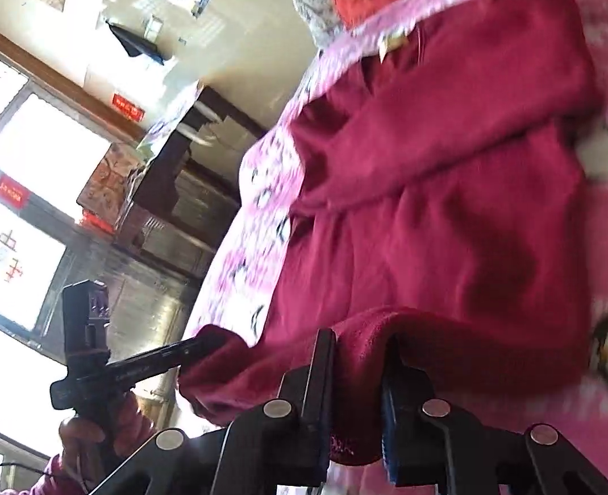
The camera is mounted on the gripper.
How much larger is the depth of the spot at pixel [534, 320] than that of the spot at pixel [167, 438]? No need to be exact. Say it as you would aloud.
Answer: Nine centimetres.
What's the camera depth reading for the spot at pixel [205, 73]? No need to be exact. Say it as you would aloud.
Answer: One hundred seventy-nine centimetres.
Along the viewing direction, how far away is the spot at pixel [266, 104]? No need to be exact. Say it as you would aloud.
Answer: One hundred ninety centimetres.
